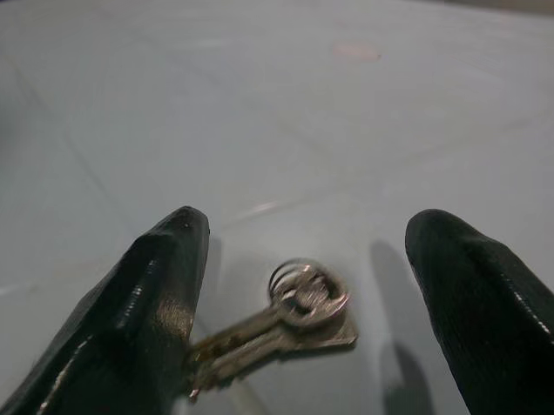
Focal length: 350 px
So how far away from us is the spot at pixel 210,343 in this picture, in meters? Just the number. 0.096
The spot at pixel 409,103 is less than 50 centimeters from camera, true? Yes
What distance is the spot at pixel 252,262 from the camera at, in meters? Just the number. 0.121
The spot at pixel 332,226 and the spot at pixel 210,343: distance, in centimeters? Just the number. 6.5
